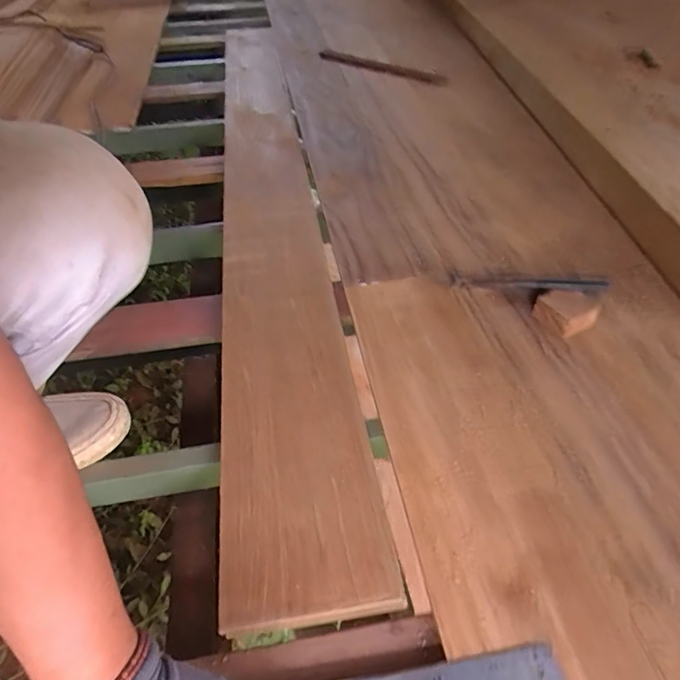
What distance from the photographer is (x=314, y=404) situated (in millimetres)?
600

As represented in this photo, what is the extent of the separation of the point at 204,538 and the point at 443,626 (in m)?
0.296

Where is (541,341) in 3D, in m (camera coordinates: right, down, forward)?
(0.287, 0.002, 0.684)

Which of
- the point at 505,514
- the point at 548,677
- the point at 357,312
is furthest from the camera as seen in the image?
the point at 357,312

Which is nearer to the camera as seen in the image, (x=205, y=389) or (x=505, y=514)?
(x=505, y=514)

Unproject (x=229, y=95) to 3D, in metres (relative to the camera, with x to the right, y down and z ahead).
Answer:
(-0.279, -0.619, 1.214)

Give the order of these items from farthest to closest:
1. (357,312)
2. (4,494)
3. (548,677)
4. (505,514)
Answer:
(357,312), (505,514), (548,677), (4,494)

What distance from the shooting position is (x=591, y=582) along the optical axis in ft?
1.497

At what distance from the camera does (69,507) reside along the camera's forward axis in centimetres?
30.2

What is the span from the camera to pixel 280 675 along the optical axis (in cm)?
42.2

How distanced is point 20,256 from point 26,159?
0.059 m

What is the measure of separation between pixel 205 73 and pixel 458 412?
1337 mm

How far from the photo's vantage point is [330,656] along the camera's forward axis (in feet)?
1.417

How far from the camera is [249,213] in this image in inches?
35.42

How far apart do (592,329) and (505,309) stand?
0.397 feet

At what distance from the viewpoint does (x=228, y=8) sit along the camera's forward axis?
186.0cm

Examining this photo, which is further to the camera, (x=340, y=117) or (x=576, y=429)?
(x=340, y=117)

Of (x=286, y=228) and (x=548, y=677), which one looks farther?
(x=286, y=228)

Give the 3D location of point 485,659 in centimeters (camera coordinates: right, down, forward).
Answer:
(12.6, 27.6, 41.6)

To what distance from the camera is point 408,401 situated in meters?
0.602

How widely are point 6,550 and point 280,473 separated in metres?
0.290

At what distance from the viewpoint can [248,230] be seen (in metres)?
0.851

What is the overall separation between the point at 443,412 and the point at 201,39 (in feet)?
5.343
